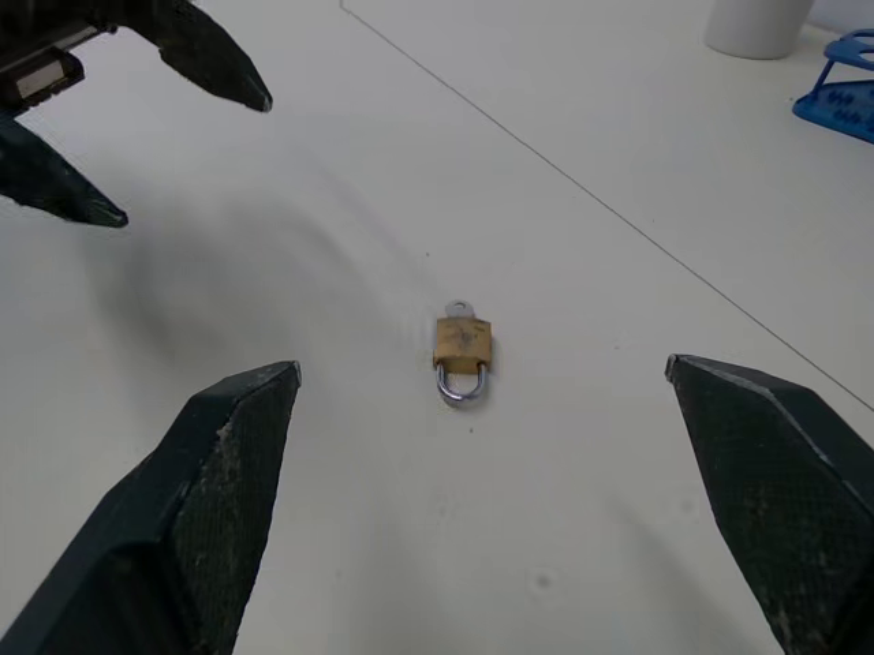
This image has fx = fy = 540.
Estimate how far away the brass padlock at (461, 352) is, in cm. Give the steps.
Physical size ≈ 2.3 cm
Endpoints: (433, 352), (490, 352)
Size in the image = 490 − 433 = 57 px
Depth = focal length × physical size / size in the image = 540 × 2.3 / 57 = 21.8 cm
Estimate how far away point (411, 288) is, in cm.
25.9
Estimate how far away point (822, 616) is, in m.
0.063
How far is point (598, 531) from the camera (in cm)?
17.5
